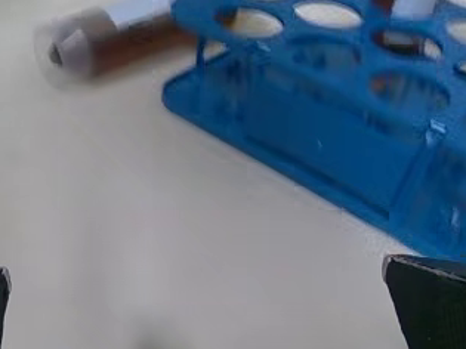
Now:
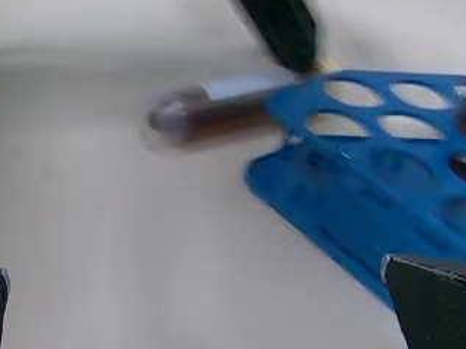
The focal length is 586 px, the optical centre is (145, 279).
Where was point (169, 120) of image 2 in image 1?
[72, 52]
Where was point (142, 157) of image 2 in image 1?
[49, 97]
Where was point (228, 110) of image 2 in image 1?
[134, 32]
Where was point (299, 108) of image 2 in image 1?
[209, 9]
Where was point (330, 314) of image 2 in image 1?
[276, 223]
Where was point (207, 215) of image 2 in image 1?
[128, 144]
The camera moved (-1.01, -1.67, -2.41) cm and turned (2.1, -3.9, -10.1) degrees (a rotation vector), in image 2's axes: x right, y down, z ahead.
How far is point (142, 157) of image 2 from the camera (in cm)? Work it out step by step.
In image 1: (49, 97)
Lens distortion: small
Corrected for the turn = (49, 97) rotated by (-2.1, 3.9, 10.1) degrees = (121, 111)
Disparity in y = 111 - 157 = -46 px
Pixels from centre = 111 - 279 = -168 px
Depth = (focal length * move down - pixels from centre * move ahead) / disparity = (586 * (-1.67) - (-168) * (-2.41)) / (-46) = (-978.62 - 404.88) / (-46) = -1383.5 / (-46) = 30.1 cm
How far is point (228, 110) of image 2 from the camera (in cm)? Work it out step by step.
In image 1: (134, 32)
Lens distortion: small
Corrected for the turn = (134, 32) rotated by (-2.1, 3.9, 10.1) degrees = (215, 61)
Disparity in y = 61 - 110 = -49 px
Pixels from centre = 61 - 279 = -218 px
Depth = (focal length * move down - pixels from centre * move ahead) / disparity = (586 * (-1.67) - (-218) * (-2.41)) / (-49) = (-978.62 - 525.38) / (-49) = -1504 / (-49) = 30.7 cm
